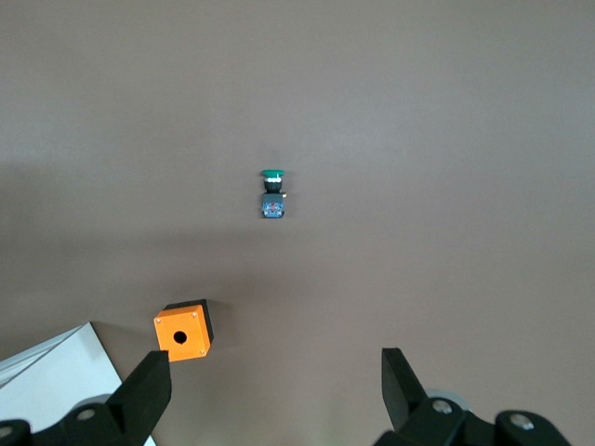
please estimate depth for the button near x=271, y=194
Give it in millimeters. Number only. 586
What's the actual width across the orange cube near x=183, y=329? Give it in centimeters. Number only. 8.4
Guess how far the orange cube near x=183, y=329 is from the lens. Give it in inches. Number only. 23.0
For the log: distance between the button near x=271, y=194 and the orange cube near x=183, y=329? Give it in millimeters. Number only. 262
